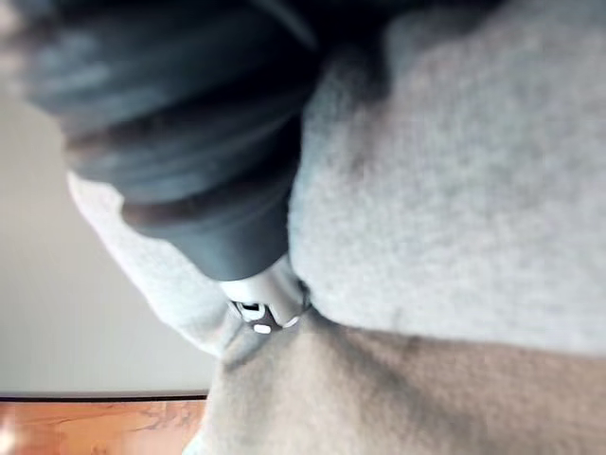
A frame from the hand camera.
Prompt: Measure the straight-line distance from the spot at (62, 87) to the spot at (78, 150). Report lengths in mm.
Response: 11 mm

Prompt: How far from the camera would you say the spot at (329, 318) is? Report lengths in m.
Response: 0.090 m

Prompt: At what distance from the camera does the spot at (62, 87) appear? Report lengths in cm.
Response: 4.7 cm

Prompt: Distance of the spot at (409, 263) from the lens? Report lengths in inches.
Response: 2.6 in

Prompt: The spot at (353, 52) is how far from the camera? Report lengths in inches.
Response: 2.3 in

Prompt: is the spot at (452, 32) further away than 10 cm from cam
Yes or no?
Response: No

